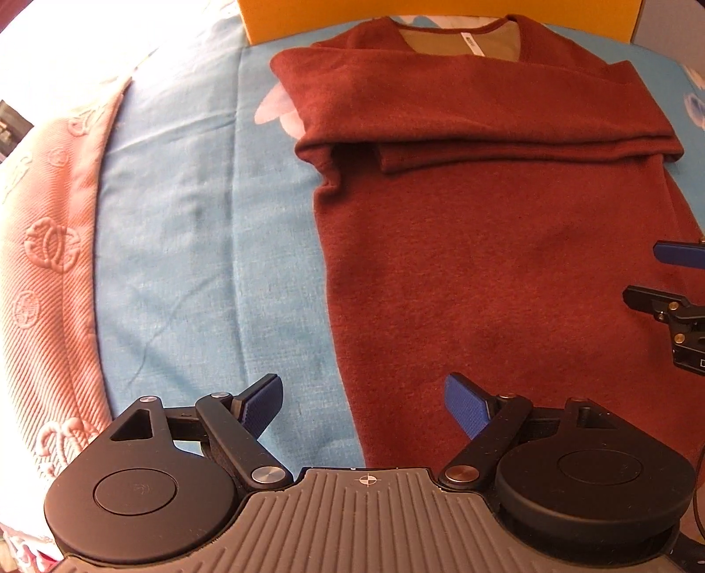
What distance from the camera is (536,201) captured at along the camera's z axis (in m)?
0.220

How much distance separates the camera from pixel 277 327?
0.694 feet

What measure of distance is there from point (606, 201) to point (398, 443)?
0.253 m

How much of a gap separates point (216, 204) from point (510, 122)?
0.819 feet

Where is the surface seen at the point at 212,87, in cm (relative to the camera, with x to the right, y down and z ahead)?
(-15.8, -22.5, 27.0)

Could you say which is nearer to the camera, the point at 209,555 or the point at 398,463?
the point at 209,555

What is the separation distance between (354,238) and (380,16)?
0.996ft

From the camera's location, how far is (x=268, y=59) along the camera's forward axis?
0.276 m

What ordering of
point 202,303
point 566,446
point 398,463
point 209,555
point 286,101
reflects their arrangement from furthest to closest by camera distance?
point 286,101 > point 202,303 > point 398,463 > point 566,446 > point 209,555

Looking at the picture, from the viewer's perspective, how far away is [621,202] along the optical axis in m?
0.214

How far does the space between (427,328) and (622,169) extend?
0.251m

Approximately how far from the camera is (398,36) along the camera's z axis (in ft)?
0.877

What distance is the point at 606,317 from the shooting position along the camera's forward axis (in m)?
0.192

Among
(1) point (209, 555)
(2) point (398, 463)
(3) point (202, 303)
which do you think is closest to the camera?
(1) point (209, 555)

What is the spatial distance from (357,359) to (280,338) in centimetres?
5.3

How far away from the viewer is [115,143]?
262 millimetres

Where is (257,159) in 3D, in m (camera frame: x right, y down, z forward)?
(-0.086, -0.116, 0.247)

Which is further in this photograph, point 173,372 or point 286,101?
point 286,101

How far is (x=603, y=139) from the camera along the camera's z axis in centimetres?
22.2

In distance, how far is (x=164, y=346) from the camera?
21.0 cm

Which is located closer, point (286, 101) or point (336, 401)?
point (336, 401)

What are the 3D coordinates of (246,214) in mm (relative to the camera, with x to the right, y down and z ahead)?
(-88, -65, 236)

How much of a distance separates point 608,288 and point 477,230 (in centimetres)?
11.3
